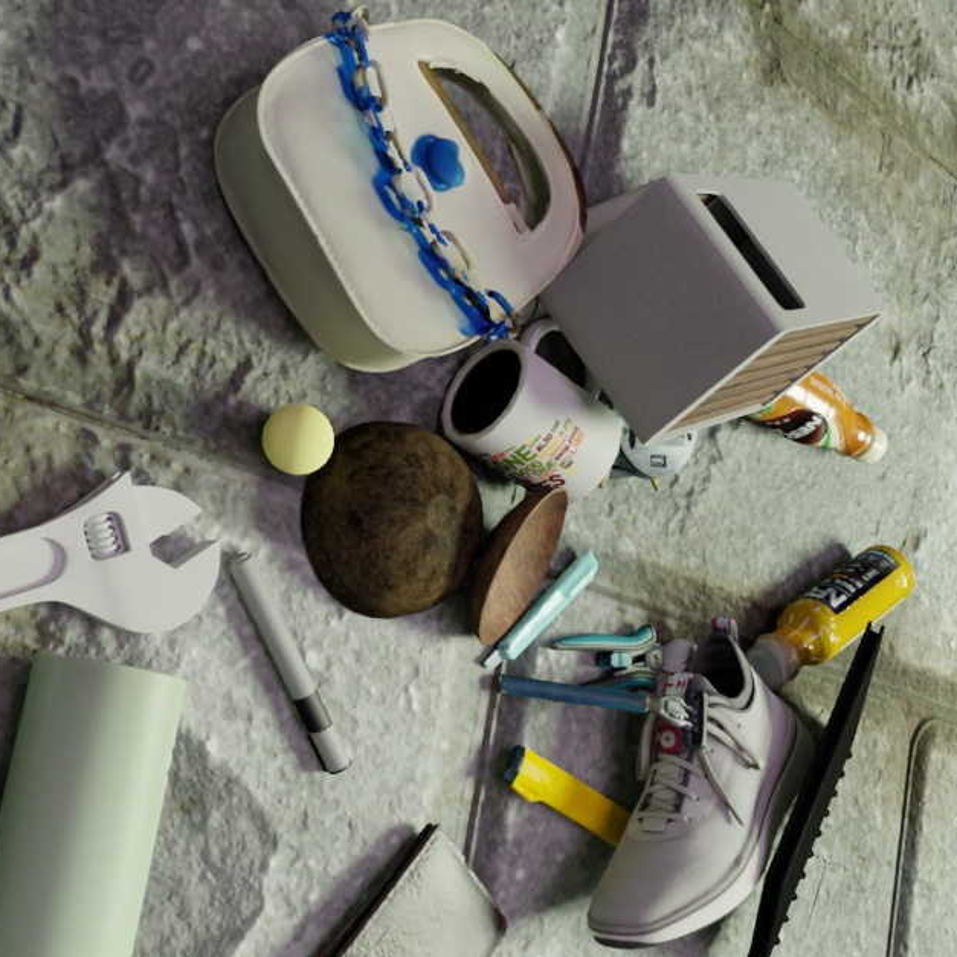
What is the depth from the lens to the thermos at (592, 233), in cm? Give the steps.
Edges: (629, 190), (510, 337)
Actual size parallel to the image plane ~ 12.7 cm
Apparent size = sqrt((629 - 510)**2 + (337 - 190)**2) = 189 px
Focal length ~ 1400 px
Distance from the camera = focal length * actual size / apparent size = 1400 * 12.7 / 189 = 94.1 cm
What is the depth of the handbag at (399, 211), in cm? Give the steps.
Edges: (286, 56), (512, 329)
Actual size parallel to the image plane ~ 20.3 cm
Apparent size = sqrt((512 - 286)**2 + (329 - 56)**2) = 354 px
Distance from the camera = focal length * actual size / apparent size = 1400 * 20.3 / 354 = 80.3 cm
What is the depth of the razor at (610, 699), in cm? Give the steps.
Edges: (501, 674), (699, 726)
Actual size parallel to the image plane ~ 13.5 cm
Apparent size = sqrt((699 - 501)**2 + (726 - 674)**2) = 205 px
Distance from the camera = focal length * actual size / apparent size = 1400 * 13.5 / 205 = 92.2 cm
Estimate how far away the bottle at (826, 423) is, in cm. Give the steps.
Edges: (774, 399), (885, 452)
Actual size parallel to the image plane ~ 9.8 cm
Apparent size = sqrt((885 - 774)**2 + (452 - 399)**2) = 123 px
Distance from the camera = focal length * actual size / apparent size = 1400 * 9.8 / 123 = 111.5 cm
